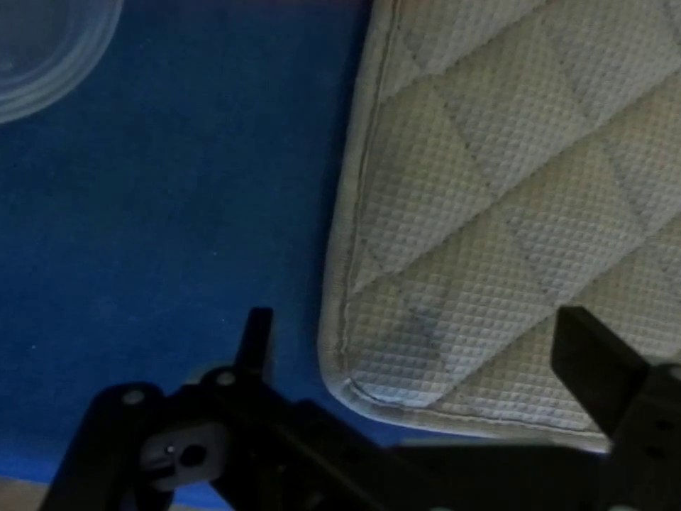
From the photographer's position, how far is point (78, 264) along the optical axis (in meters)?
0.176

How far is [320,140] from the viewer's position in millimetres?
192

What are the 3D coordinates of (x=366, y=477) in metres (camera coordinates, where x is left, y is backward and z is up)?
(-0.004, -0.077, -0.033)

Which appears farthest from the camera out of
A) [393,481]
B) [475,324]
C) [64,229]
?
[475,324]

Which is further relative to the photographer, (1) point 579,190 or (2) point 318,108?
(1) point 579,190

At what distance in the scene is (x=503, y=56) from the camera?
200mm

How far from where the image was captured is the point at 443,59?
19.4cm

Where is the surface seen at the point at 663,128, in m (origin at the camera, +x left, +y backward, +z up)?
(-0.134, -0.222, 0.053)

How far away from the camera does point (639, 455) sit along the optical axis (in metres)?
0.085

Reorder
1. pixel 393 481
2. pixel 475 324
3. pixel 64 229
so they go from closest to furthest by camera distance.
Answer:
1. pixel 393 481
2. pixel 64 229
3. pixel 475 324

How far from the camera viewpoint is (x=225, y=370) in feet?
0.380

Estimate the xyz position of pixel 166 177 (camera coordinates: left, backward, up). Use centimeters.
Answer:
(6.1, -18.0, 2.7)

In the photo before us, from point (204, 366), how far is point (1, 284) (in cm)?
7.4

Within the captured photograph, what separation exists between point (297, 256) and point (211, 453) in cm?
9.2

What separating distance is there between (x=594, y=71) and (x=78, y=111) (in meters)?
0.194

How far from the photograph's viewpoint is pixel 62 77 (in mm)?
166

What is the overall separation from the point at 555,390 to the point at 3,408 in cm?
20.9

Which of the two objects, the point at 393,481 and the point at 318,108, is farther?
the point at 318,108

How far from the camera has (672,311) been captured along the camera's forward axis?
0.232 meters

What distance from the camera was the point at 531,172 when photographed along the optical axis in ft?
0.683

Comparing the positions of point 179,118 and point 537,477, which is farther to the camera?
point 179,118

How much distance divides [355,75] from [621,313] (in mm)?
147

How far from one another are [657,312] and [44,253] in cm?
24.4
